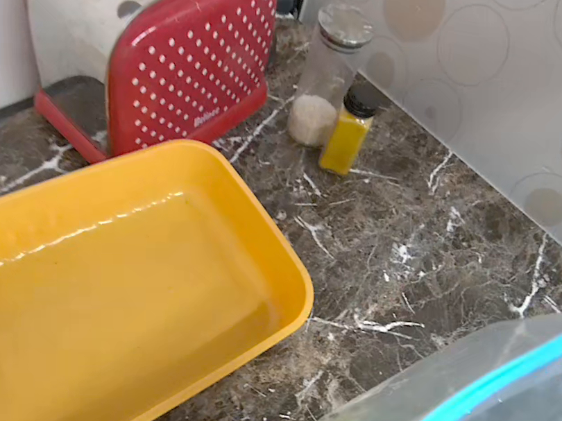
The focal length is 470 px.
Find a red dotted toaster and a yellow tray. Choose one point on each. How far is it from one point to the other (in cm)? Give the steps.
Red dotted toaster: pixel (153, 66), depth ≈ 46.0 cm
Yellow tray: pixel (75, 303), depth ≈ 48.4 cm
Difference across the image ≈ 23.7 cm
Depth difference = 48.4 − 46.0 = 2.4 cm
Distance = √(difference across the image² + depth difference²) = √(23.7² + 2.4²) = 23.8 cm
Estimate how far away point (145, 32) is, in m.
0.433
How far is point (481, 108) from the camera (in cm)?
70.9
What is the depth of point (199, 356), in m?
0.480
